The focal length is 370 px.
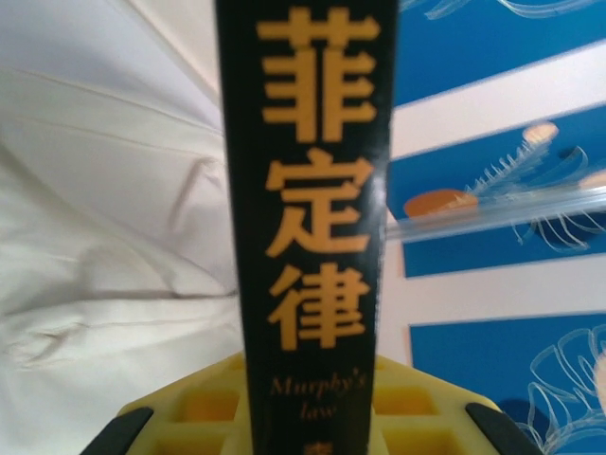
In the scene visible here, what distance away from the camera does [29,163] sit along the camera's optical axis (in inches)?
10.74

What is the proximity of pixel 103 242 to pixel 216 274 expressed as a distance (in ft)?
0.421

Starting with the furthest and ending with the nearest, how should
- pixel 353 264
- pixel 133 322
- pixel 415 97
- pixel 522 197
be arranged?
1. pixel 522 197
2. pixel 415 97
3. pixel 133 322
4. pixel 353 264

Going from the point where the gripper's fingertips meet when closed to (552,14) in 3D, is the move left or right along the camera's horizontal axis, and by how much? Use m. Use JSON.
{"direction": "right", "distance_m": 0.301}

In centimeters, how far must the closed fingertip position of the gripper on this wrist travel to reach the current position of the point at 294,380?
4.4

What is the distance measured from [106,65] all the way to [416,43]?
1.237ft

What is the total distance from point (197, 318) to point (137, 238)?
0.318ft

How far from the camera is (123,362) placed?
0.292 m

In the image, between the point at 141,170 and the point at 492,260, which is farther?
the point at 492,260

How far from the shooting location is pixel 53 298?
0.259 metres

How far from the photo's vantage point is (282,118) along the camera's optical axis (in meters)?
0.043

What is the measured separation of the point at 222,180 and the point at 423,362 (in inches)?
23.72

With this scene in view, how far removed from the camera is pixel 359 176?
0.152 ft

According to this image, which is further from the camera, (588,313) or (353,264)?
(588,313)

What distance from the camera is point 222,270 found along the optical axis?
1.375 ft

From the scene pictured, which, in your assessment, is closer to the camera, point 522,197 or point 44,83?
point 44,83

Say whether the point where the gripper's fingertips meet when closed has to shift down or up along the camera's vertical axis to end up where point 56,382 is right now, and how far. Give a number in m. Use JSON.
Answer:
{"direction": "down", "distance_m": 0.071}

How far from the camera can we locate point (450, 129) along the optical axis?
631mm

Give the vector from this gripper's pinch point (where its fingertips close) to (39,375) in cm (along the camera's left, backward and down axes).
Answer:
(17.4, -14.7, 6.3)

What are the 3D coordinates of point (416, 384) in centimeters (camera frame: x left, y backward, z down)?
(-2.1, -7.1, 3.0)

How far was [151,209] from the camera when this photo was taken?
0.360 m

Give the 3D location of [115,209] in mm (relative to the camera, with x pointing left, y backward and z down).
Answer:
(168, -329, -14)

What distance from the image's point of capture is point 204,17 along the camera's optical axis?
464mm

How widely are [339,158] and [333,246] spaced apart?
0.011 meters

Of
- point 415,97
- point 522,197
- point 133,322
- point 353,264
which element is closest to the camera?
point 353,264

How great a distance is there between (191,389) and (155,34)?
504 millimetres

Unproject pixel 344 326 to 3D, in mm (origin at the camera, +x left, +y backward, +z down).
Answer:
(-6, -51, 14)
